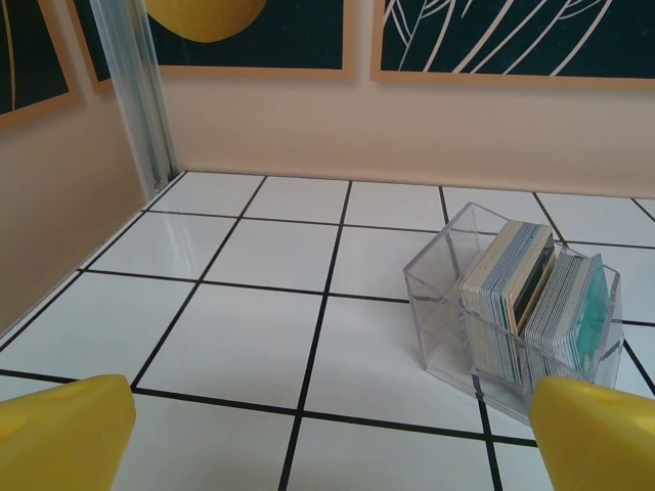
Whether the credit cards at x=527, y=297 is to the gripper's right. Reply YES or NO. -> YES
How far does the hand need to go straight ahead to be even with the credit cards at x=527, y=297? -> 0.105 metres.
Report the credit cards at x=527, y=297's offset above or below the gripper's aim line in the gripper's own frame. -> 0.042 metres down.
